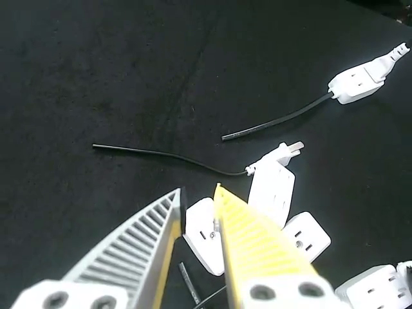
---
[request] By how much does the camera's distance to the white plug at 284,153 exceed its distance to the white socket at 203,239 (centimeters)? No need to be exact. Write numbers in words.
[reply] Four centimetres
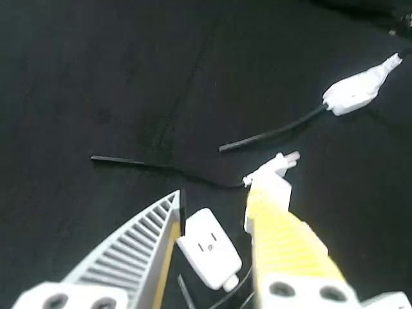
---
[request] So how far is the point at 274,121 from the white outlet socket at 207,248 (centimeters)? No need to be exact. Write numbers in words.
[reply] Fourteen centimetres
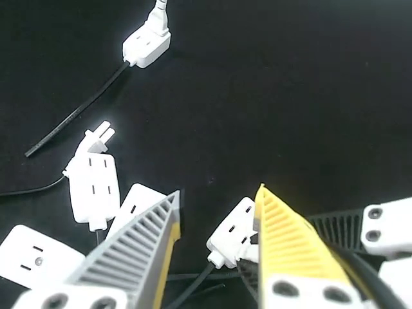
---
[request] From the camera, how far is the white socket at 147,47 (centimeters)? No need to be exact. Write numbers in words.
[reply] Twenty-nine centimetres
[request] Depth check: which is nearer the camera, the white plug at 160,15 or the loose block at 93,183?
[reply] The loose block
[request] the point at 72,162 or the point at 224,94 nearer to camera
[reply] The point at 72,162
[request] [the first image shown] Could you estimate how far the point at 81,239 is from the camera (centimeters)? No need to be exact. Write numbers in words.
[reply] Twenty centimetres
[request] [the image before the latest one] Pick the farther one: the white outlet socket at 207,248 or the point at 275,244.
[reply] The white outlet socket at 207,248
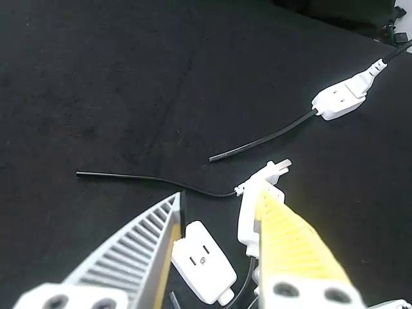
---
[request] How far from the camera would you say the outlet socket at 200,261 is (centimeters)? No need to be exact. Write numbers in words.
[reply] Nineteen centimetres
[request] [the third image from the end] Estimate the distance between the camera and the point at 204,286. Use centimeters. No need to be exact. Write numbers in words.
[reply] Twenty-one centimetres
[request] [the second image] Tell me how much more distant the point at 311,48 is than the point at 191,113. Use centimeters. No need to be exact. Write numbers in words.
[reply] Seven centimetres
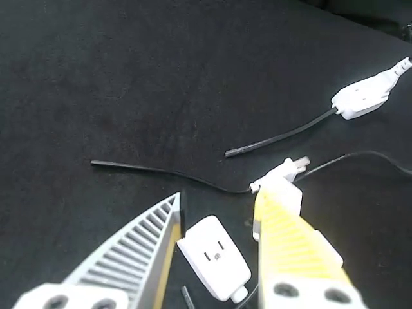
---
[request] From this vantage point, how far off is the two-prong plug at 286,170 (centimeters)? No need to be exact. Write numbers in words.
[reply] Twenty-three centimetres
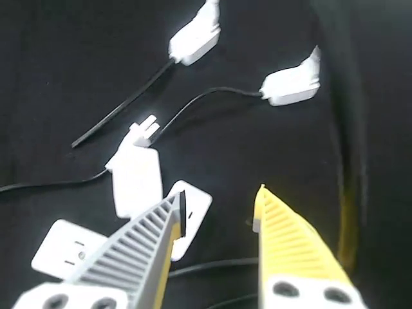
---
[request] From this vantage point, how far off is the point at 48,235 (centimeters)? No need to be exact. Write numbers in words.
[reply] Eighteen centimetres
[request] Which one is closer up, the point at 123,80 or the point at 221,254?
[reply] The point at 221,254
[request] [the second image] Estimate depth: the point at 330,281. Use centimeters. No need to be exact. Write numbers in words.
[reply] Eight centimetres
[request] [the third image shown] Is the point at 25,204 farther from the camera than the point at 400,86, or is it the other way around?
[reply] The point at 400,86
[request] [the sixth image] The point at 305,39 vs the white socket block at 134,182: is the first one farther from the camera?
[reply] Yes
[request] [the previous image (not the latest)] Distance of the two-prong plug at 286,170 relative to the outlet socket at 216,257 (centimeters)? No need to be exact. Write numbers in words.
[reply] Nine centimetres
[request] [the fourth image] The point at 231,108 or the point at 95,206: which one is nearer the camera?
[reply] The point at 95,206
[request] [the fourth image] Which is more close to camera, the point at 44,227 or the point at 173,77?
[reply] The point at 44,227
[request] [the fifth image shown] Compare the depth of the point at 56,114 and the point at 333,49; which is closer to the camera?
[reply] The point at 56,114
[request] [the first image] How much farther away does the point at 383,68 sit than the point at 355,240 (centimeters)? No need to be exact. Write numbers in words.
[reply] Four centimetres
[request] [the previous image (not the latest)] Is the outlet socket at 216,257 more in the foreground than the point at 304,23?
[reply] Yes
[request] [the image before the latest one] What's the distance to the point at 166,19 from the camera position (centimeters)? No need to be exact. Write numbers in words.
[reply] Thirty-one centimetres
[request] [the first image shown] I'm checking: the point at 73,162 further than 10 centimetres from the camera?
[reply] Yes
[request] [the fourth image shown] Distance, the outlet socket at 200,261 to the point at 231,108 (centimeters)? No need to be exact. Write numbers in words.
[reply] Fifteen centimetres
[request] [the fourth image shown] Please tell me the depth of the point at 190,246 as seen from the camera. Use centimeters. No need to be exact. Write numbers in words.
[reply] Twenty centimetres
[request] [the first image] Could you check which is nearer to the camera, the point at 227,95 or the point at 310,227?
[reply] The point at 310,227
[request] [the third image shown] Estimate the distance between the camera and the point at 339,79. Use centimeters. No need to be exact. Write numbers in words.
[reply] Thirty-six centimetres
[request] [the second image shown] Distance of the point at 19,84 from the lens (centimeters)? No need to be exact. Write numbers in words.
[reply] Twenty-five centimetres
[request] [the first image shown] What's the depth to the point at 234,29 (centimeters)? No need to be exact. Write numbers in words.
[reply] Thirty-one centimetres
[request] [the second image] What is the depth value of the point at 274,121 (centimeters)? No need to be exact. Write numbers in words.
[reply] Twenty-eight centimetres
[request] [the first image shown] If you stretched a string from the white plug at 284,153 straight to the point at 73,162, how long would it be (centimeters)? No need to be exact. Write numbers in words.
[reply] Seventeen centimetres
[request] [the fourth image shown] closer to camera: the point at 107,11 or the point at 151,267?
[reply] The point at 151,267
